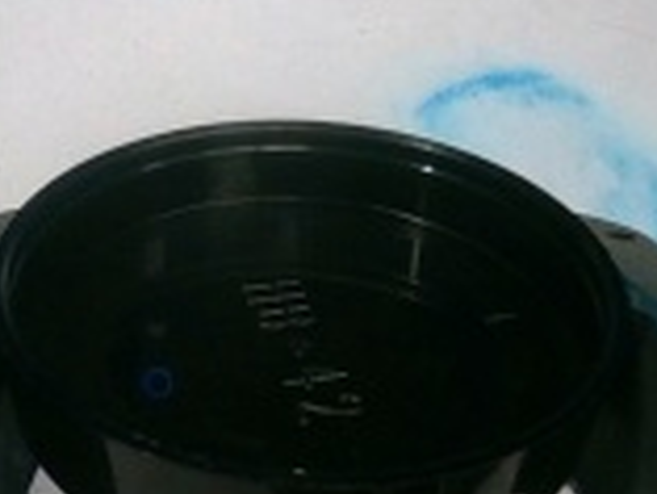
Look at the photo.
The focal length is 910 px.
How much distance separates the camera from the spot at pixel (77, 127) (inches)? Digits only.

7

Give me the range from the camera to the black round cap at (311, 349). Answer in inches. Digits only.

4

Do you think the spot at pixel (295, 253) or the spot at pixel (495, 144) is closer to the camera?

spot at pixel (295, 253)

depth from camera for the spot at pixel (89, 43)
Answer in inches. Digits only.

7

How far off is the spot at pixel (140, 228) from whoever took this picture (inches)? Digits only.

4

camera to the spot at pixel (562, 186) distance pls
Answer in inches. Digits only.

6

